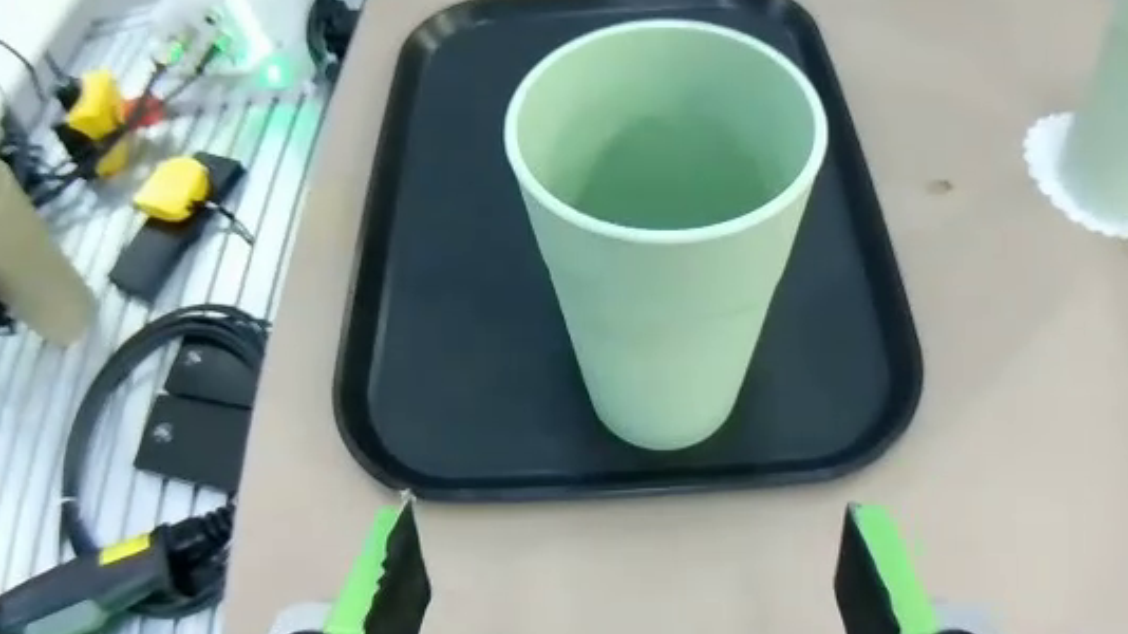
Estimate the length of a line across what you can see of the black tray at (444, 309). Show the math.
Physical size ≈ 26.3 cm
Opposite edges: (359, 257), (884, 224)
Size in the image = √((884 − 359)² + (257 − 224)²) = 526 px
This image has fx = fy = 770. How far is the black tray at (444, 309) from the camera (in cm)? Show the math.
Distance = focal length × physical size / size in the image = 770 × 26.3 / 526 = 38.5 cm
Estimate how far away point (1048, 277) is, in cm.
35.6
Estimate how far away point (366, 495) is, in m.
0.315
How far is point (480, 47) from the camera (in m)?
0.472
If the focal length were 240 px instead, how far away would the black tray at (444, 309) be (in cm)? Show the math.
Distance = focal length × physical size / size in the image = 240 × 26.3 / 526 = 12.0 cm
